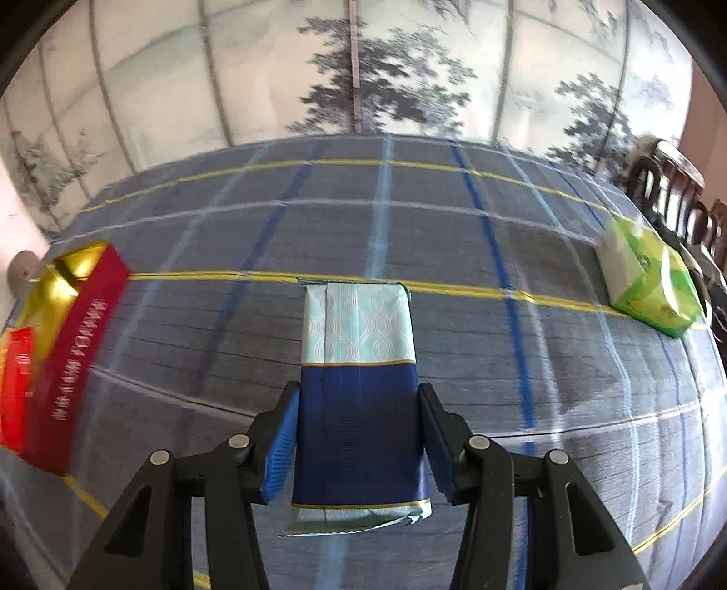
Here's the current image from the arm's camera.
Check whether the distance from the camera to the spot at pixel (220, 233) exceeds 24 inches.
no
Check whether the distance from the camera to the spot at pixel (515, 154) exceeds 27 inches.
no
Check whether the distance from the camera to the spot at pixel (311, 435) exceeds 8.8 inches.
no
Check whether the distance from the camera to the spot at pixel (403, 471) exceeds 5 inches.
no
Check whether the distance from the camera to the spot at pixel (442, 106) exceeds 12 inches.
yes
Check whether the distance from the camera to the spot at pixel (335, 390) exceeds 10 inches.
no
